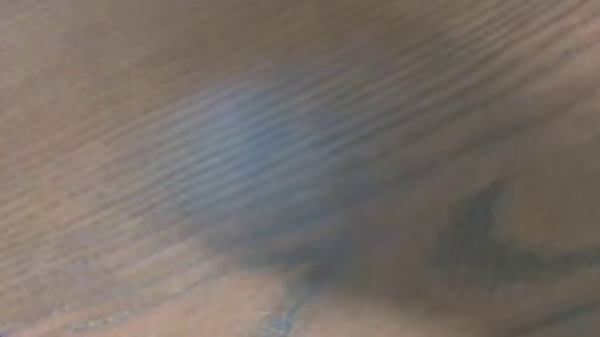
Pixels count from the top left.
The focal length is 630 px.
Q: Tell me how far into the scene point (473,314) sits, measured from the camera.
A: 232 millimeters
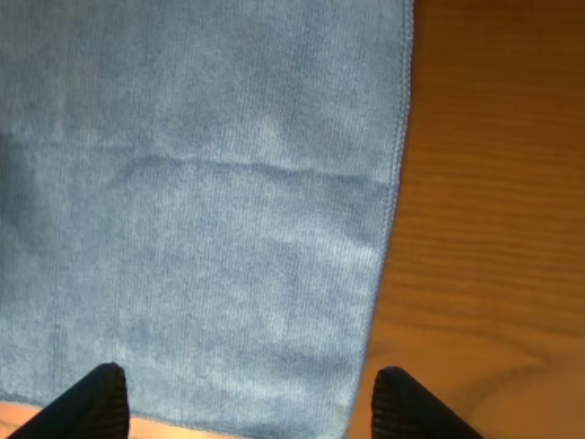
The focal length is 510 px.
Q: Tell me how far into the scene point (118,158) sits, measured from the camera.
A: 252 millimeters
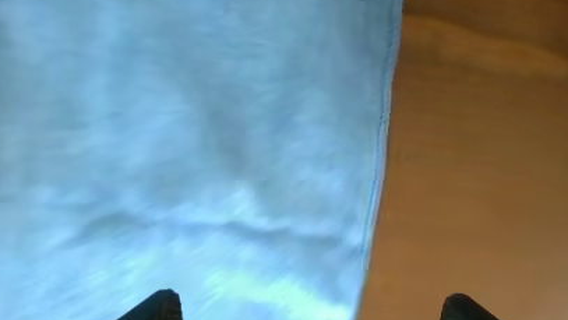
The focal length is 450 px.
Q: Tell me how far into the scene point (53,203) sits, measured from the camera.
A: 222 millimeters
